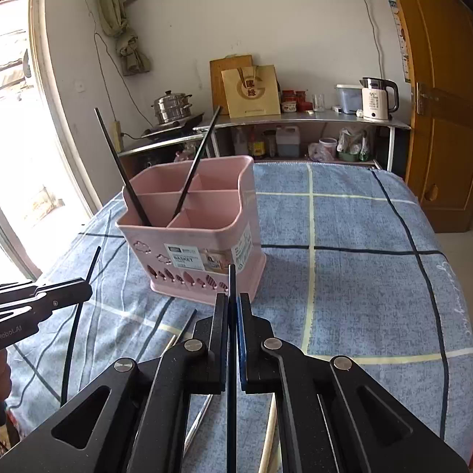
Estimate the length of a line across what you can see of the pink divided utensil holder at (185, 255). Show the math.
True size ≈ 17.2 cm
Edge pixels: (180, 162), (198, 302)
Size in the image = √((198 - 180)² + (302 - 162)²) = 141 px
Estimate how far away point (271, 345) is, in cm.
7.3
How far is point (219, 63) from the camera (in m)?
1.170
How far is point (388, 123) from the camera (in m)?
0.778
